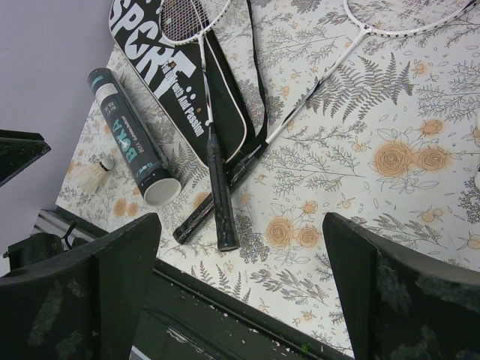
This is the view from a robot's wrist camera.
1. side-to-side offset of the black cylindrical tube near <159, 187> from fingertips
[mm]
left 136 mm
2. How far are the tips of the gripper jaws from the black racket handle near <227, 238>? [mm]
254 mm
3. Give the along-axis distance from the fingertip plane to the black cylindrical tube near <159, 187>. [mm]
228 mm
